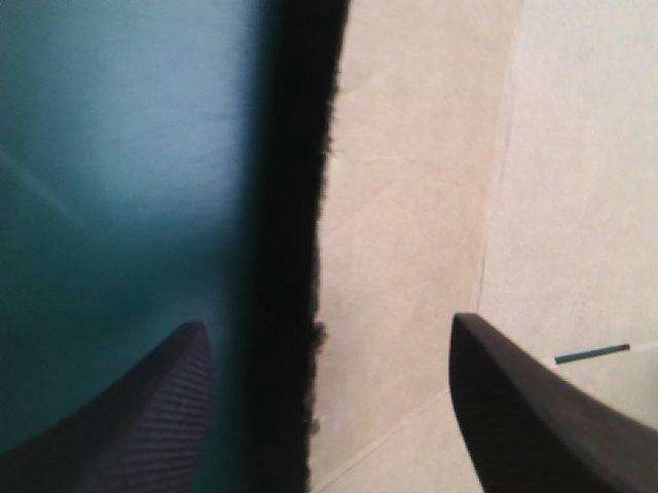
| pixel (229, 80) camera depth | 158 millimeters. |
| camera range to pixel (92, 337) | 151 millimeters. |
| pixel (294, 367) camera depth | 185 millimeters. |
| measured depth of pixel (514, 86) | 210 millimeters. |
